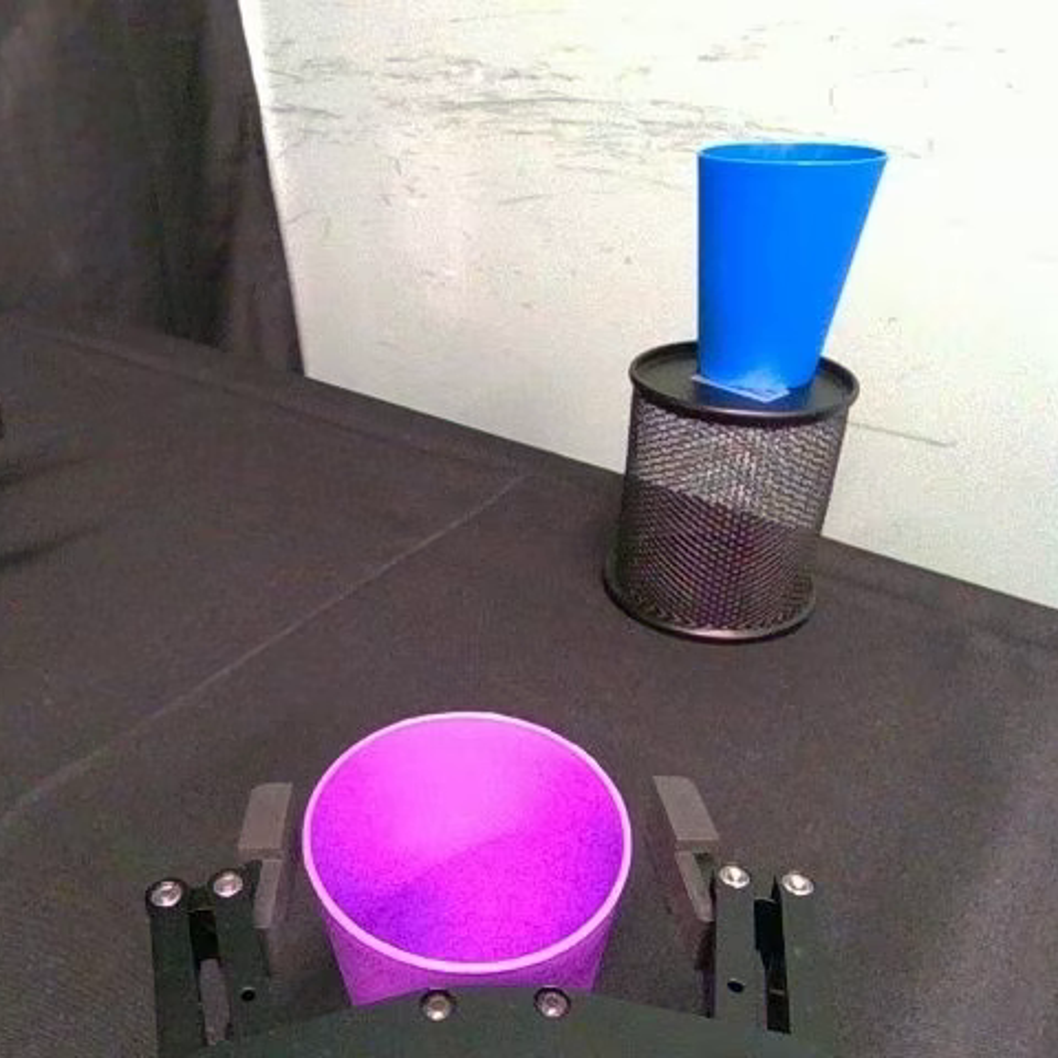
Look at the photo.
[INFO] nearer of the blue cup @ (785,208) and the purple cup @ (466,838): purple cup
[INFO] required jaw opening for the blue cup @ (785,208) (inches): 2.0
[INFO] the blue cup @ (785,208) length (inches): 3.6
